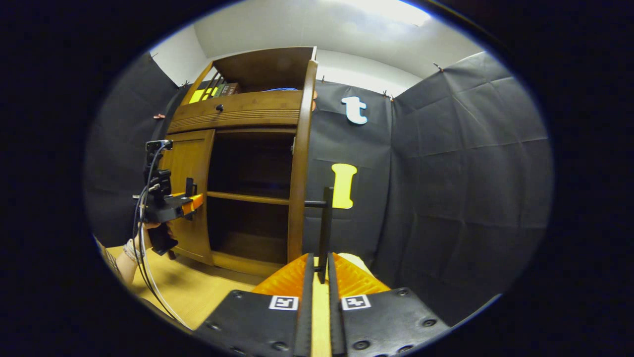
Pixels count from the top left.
Operator: Need the camera-distance difference: the point at (373, 259) minus the point at (187, 220).
Robot: Estimated 54.6 centimetres.
Operator: How far apart are the point at (265, 248) and the point at (373, 259) in real space, point to point?
Robot: Looks like 72.1 centimetres.
Operator: Based on this photo, what's the distance between the point at (243, 286) and the point at (339, 95)?
Robot: Somewhere around 118.4 centimetres.
Operator: Please report the distance between the lens and the point at (265, 248).
Robot: 58.1 centimetres or so.
Operator: Let me know the depth of the point at (410, 201).
Robot: Around 69.9 centimetres.
Operator: Looking at this photo, is the point at (334, 124) farther from the camera than the point at (243, 286)? Yes or no?
Robot: Yes.
